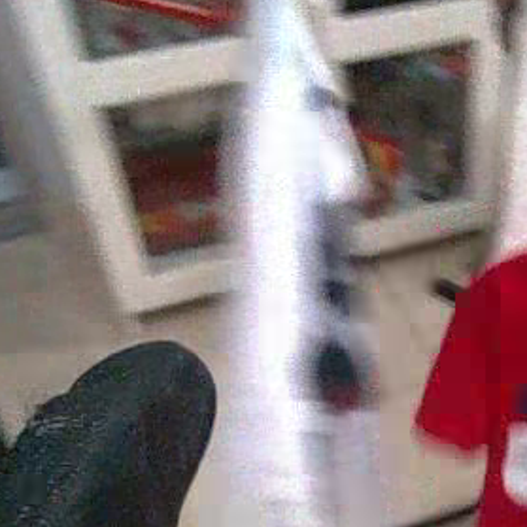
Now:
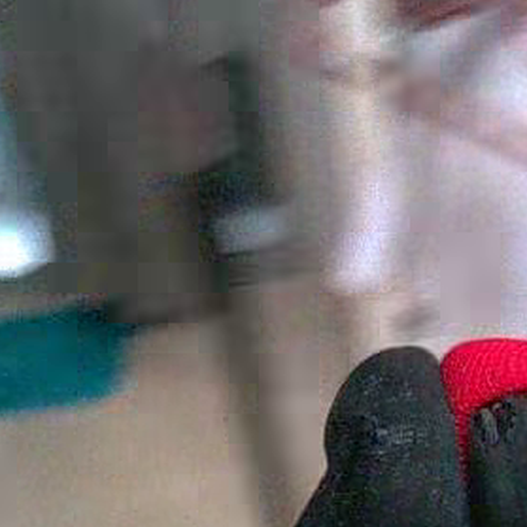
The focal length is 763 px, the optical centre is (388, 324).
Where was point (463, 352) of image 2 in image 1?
on the gripper
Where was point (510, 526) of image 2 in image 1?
on the gripper
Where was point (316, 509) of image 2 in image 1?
on the gripper
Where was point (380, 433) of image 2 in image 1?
on the gripper
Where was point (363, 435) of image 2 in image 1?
on the gripper
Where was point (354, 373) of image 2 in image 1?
on the gripper
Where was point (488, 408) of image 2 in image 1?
on the gripper
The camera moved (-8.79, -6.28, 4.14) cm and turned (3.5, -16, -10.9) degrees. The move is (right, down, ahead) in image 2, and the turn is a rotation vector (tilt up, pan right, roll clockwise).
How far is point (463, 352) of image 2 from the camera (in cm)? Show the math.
Match in image 1: it moves with the camera, so can't triangulate
Estimated depth ≈ 8.8 cm
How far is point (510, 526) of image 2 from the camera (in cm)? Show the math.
Match in image 1: it moves with the camera, so can't triangulate
Estimated depth ≈ 6.6 cm
